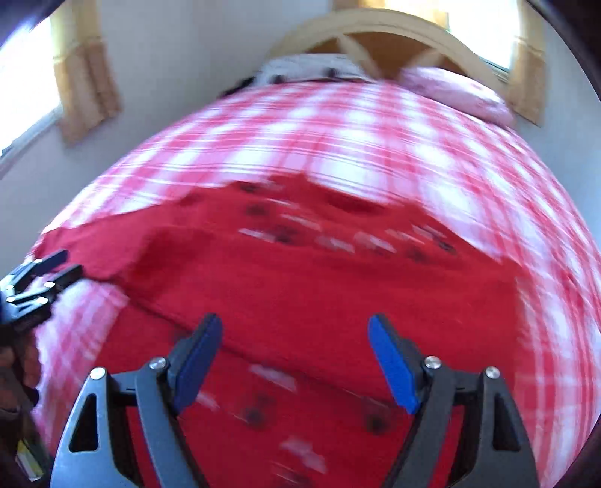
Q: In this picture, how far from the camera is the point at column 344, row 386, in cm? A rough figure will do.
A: 14 cm.
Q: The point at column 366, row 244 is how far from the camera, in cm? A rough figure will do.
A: 22 cm.
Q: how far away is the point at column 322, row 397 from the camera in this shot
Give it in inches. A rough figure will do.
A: 5 in.
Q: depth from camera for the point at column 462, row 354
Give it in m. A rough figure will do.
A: 0.13 m.
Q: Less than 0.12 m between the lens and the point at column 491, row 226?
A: No.
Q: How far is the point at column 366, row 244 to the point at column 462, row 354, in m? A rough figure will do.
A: 0.14 m.
